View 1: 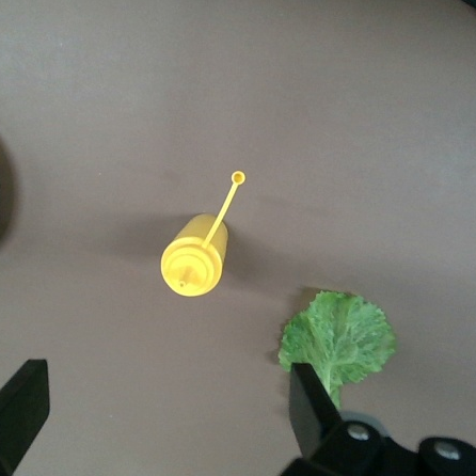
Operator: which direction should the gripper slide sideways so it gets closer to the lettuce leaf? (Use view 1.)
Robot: Right
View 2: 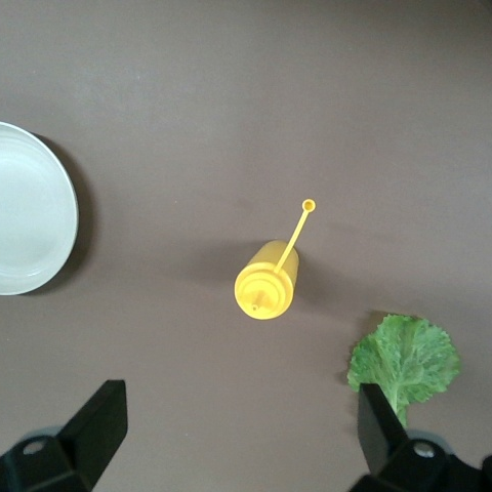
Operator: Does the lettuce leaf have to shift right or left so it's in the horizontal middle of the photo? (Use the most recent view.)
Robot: Left
